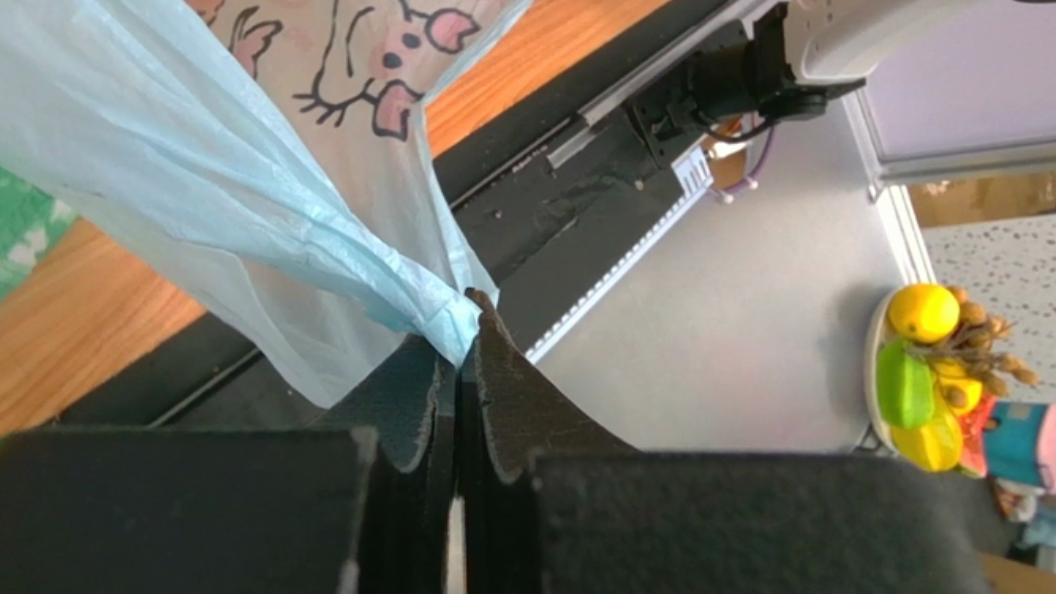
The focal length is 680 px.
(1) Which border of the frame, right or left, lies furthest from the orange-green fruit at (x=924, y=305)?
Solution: left
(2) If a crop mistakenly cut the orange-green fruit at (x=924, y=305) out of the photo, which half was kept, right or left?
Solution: left
